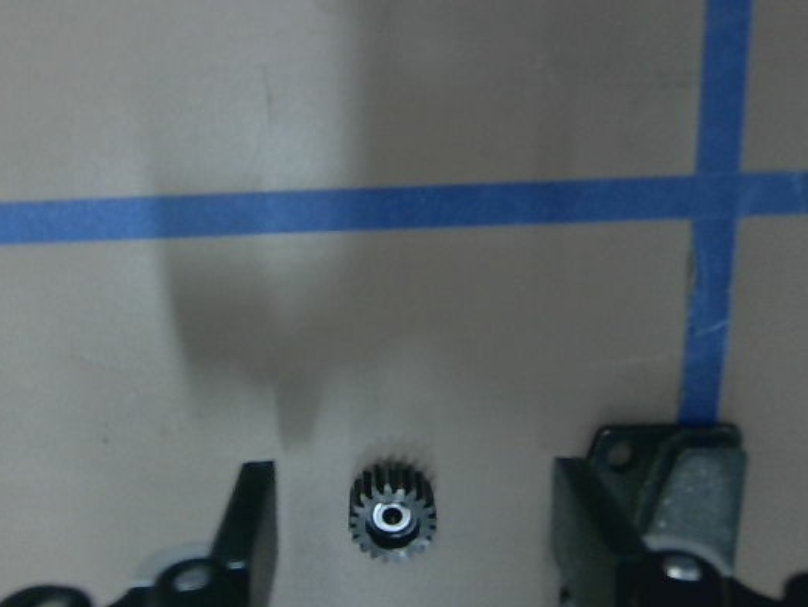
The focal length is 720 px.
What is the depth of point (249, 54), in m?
0.156
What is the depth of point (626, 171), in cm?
16.2
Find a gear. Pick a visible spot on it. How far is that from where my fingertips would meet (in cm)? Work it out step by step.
Where the fingertips would meet: pixel (412, 495), depth ≈ 16.0 cm
Gear: pixel (392, 502), depth ≈ 17.6 cm
Forward = object depth - fingertip depth = 17.6 - 16.0 = 1.6 cm
Right of the fingertips ≈ -0.4 cm
Down from the fingertips ≈ 0.7 cm
Total distance = √(forward² + right² + down²) = √(1.6² + (-0.4)² + 0.7²) = 1.8 cm
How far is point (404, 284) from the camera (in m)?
0.168
